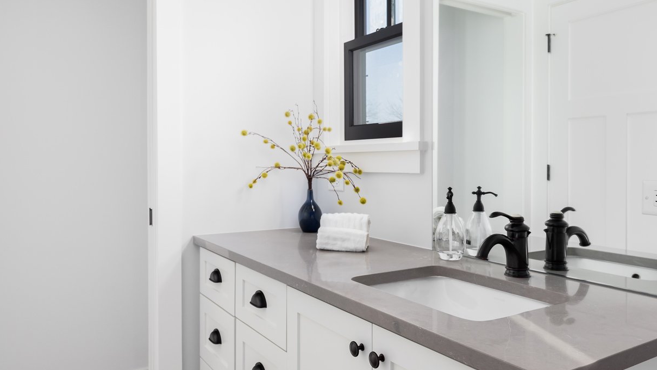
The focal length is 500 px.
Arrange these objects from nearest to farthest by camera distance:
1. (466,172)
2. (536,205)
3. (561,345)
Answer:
(561,345) → (536,205) → (466,172)

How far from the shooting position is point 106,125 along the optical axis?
98.3 inches

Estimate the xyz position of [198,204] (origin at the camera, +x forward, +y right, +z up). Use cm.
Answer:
(204, -53, -8)

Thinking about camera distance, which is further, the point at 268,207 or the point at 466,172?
the point at 268,207

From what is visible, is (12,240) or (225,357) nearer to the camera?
(225,357)

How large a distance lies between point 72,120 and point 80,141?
101 mm

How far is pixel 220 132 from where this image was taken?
210 cm

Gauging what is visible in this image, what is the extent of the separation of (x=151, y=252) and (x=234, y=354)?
605 mm

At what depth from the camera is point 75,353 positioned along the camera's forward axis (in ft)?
7.95

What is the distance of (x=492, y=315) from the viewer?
1.22 meters

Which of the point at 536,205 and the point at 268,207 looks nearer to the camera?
the point at 536,205

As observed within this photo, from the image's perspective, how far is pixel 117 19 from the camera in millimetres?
2532

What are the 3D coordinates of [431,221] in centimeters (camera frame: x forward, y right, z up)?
(170, 35, -12)

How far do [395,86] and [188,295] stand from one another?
1189 millimetres

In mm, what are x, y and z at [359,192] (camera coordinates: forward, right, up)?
(2112, 131, -32)

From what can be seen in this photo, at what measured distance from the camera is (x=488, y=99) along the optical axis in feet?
4.92

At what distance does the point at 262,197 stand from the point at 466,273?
110 centimetres

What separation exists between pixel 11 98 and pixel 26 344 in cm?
113

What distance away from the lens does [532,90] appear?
1359mm

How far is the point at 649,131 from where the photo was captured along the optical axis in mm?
1089

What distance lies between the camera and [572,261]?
125cm

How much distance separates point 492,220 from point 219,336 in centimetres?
104

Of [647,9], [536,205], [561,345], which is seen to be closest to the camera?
[561,345]
